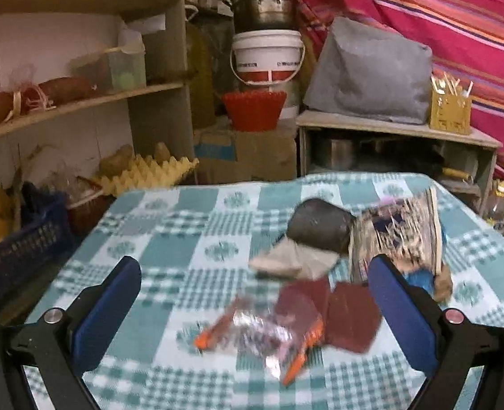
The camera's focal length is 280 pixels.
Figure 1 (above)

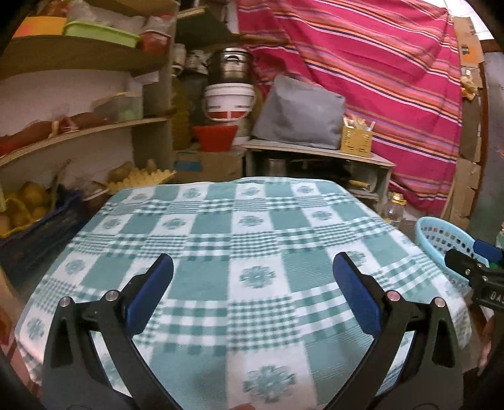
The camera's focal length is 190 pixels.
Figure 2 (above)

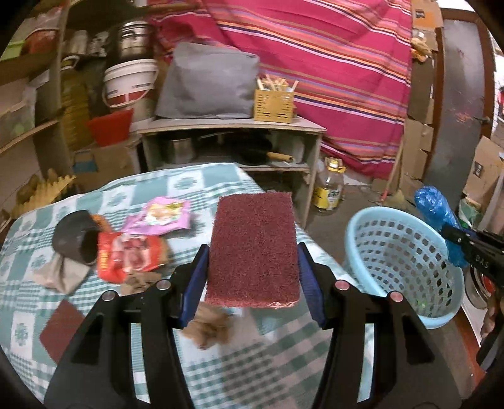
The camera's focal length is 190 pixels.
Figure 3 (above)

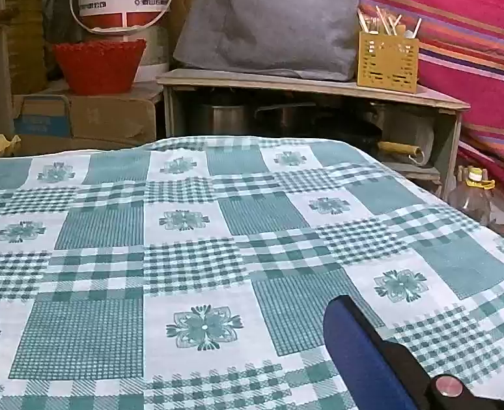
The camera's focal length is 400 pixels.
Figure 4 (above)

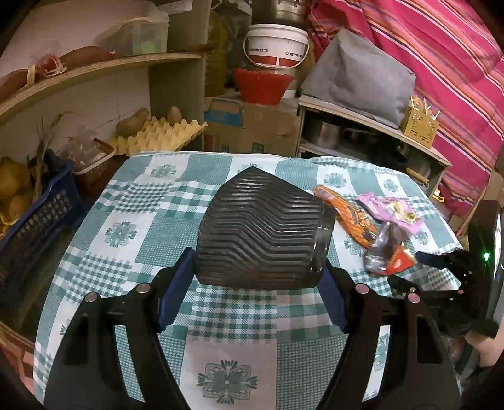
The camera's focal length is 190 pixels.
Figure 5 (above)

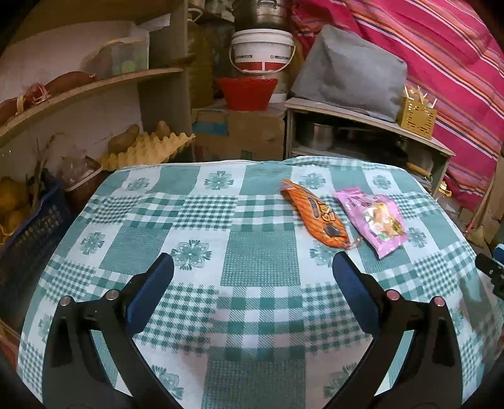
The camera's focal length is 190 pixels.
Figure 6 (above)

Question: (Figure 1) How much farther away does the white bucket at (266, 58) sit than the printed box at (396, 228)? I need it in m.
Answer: 0.685 metres.

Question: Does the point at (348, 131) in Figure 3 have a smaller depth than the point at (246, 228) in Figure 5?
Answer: No.

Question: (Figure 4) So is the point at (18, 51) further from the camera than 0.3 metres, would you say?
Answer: Yes.

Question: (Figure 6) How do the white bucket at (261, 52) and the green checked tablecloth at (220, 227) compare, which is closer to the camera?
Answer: The green checked tablecloth.

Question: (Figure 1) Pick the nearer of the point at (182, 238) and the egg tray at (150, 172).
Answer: The point at (182, 238).

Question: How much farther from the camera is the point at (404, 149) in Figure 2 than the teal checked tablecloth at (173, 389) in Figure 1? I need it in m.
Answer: 0.815 metres.

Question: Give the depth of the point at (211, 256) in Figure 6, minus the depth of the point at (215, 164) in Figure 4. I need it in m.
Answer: -0.330 metres.

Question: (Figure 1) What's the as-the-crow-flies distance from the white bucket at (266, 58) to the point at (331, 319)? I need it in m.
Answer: 0.980 metres.

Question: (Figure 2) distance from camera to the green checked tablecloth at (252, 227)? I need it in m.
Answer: 0.374 metres.

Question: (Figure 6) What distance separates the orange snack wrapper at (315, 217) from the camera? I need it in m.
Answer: 0.228 metres.

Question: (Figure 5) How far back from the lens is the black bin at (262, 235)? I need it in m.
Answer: 0.100 metres.

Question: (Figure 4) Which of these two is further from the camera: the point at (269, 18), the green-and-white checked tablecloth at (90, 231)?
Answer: The point at (269, 18).

